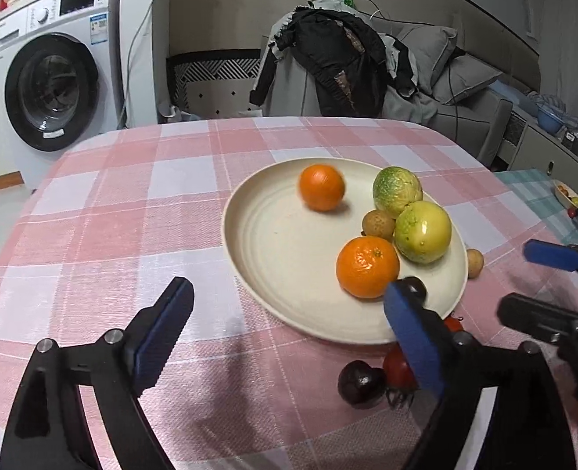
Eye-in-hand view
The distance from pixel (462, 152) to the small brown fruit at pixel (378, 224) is 14in.
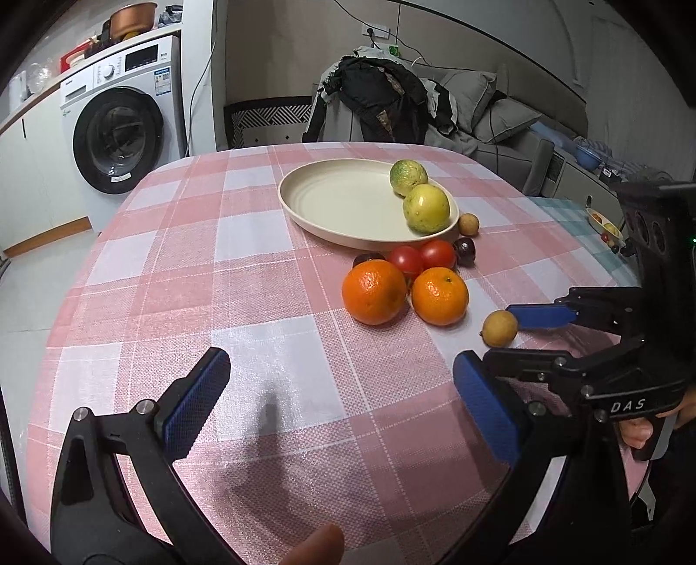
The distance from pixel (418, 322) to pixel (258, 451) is 5in.
